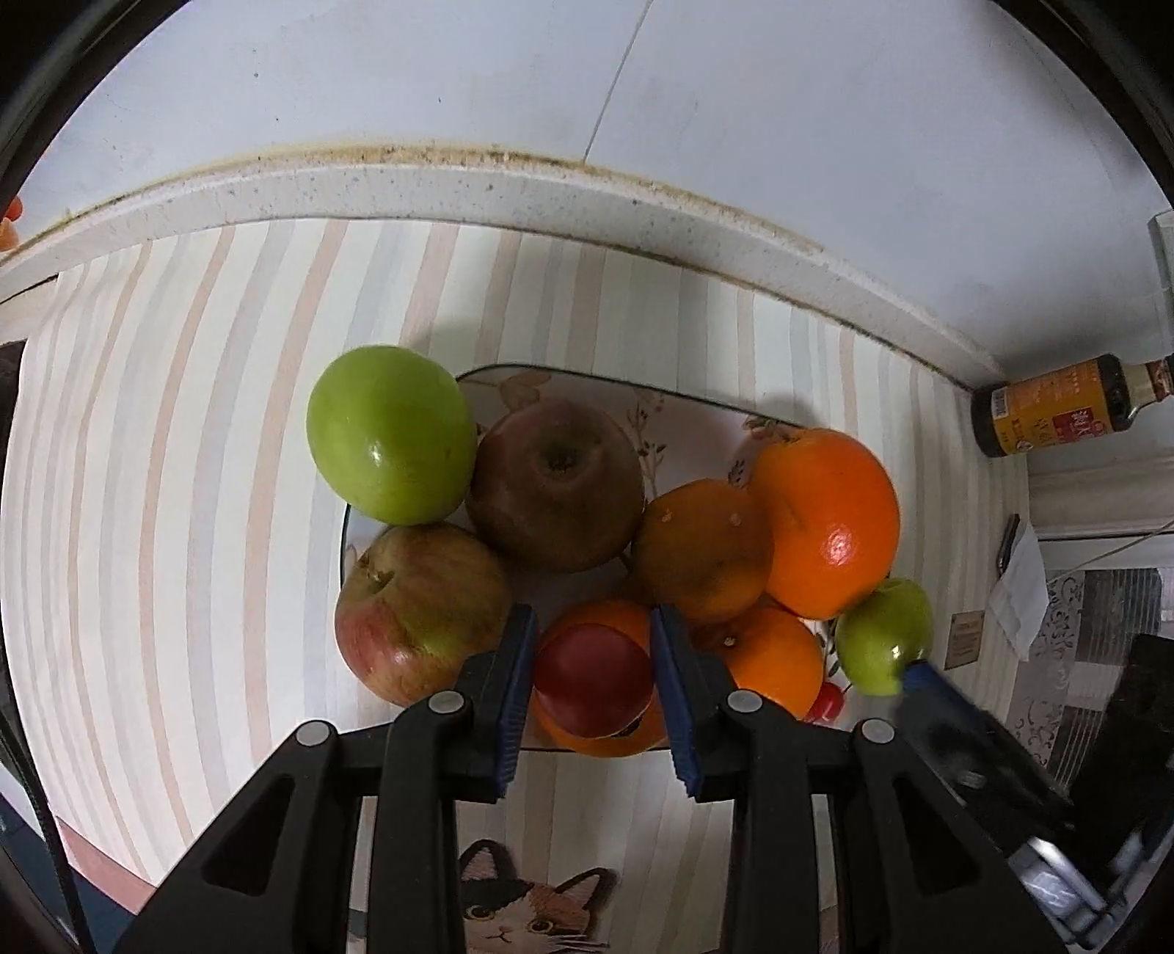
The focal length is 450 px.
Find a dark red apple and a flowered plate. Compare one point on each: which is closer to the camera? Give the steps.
Dark red apple: at (558, 492), depth ≈ 13.8 cm
Flowered plate: at (690, 419), depth ≈ 19.6 cm
Comparison: 13.8 < 19.6
Closer: dark red apple
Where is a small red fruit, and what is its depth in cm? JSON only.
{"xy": [595, 679], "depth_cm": 9.7}
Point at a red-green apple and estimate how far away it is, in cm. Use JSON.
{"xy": [419, 610], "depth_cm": 11.6}
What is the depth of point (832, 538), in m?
0.153
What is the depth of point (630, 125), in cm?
14.4
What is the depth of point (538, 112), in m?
0.138
